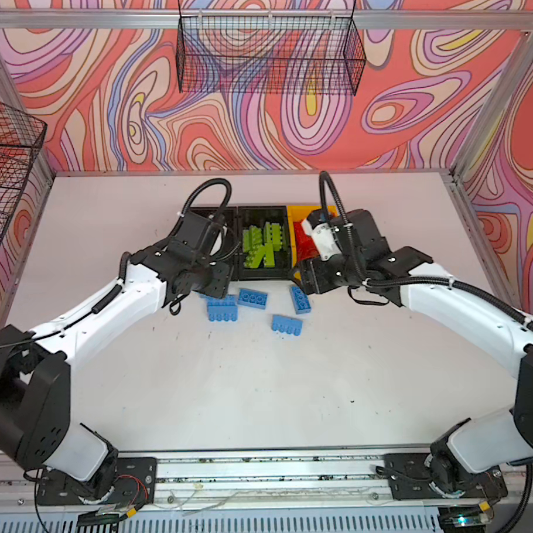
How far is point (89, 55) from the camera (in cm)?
101.2
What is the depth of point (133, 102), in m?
1.108
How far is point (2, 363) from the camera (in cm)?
43.8
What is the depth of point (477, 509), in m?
0.723
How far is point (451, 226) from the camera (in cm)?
115.2
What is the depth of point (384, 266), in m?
0.622
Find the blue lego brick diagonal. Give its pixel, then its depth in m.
(282, 323), 0.920 m
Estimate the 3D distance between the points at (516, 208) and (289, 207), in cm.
54.3
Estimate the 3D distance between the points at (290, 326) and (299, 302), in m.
0.067
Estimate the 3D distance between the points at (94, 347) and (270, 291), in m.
0.560
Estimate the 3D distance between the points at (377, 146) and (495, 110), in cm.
30.0
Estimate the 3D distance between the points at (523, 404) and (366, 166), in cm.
89.5
